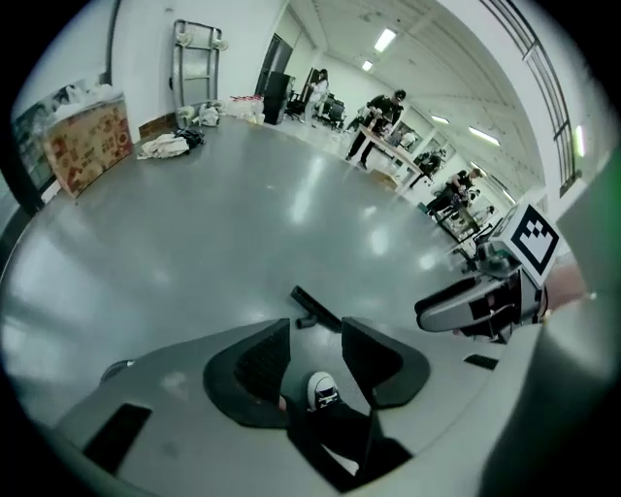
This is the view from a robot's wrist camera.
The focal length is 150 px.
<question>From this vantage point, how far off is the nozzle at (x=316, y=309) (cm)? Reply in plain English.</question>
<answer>The distance between the lens and the nozzle at (x=316, y=309) is 56.8cm.</answer>
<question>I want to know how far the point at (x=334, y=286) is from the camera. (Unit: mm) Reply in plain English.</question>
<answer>In this image, the depth of the point at (x=334, y=286) is roughly 715mm.</answer>
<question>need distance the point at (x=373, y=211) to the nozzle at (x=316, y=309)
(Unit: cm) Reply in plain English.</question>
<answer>Between the point at (x=373, y=211) and the nozzle at (x=316, y=309), the distance is 117.7cm.</answer>
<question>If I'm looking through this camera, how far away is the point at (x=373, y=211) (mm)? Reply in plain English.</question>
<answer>The range from the camera to the point at (x=373, y=211) is 1377mm.</answer>
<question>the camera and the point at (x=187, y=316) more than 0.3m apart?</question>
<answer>yes</answer>
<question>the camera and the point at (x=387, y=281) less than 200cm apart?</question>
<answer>yes</answer>
